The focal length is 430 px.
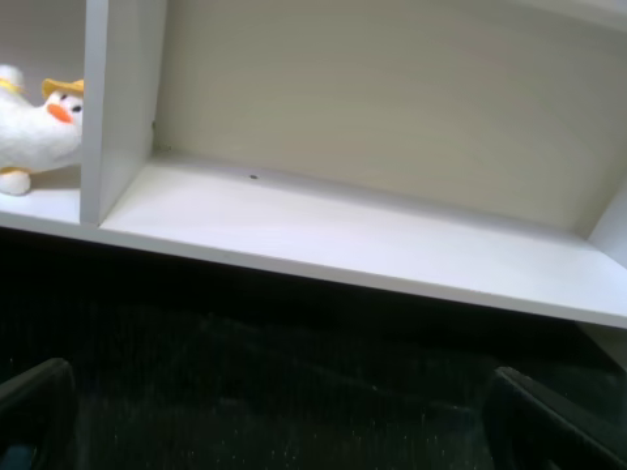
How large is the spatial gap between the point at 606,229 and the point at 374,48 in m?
0.379

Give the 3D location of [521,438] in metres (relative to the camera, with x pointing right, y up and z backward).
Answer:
(0.040, -0.040, -0.086)

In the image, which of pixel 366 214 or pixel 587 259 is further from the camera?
pixel 587 259

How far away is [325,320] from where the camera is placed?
41.2cm

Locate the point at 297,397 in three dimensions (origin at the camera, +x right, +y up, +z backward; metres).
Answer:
(-0.013, -0.121, -0.317)

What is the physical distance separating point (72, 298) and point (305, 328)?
0.204 metres

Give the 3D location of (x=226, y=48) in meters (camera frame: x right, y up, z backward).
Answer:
(-0.087, 0.185, -0.421)

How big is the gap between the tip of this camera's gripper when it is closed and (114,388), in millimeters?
234

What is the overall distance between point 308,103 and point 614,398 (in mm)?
412

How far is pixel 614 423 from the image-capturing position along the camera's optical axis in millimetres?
386

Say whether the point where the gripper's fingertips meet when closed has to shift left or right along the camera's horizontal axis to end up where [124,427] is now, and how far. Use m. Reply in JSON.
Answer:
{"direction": "left", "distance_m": 0.111}

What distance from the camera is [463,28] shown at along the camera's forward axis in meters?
0.445

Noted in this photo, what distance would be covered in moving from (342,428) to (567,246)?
0.381 meters

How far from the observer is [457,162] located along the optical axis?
1.692 ft

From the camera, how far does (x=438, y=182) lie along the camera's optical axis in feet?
1.724

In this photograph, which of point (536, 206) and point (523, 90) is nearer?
point (523, 90)

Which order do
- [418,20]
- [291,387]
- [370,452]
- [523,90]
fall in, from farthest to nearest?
[523,90]
[418,20]
[291,387]
[370,452]

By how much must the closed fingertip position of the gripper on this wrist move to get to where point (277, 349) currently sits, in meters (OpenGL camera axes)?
(-0.023, -0.065, -0.258)

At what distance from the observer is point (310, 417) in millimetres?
304

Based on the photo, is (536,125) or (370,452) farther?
(536,125)

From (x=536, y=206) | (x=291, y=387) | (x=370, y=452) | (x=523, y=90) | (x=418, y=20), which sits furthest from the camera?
(x=536, y=206)

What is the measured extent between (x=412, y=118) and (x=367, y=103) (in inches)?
2.12

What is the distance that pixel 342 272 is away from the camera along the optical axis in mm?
321

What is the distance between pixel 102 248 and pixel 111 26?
24.9cm

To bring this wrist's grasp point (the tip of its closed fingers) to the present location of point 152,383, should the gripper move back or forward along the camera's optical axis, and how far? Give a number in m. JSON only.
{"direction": "forward", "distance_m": 0.194}

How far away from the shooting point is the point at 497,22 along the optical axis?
17.64 inches

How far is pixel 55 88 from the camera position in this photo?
0.938 ft
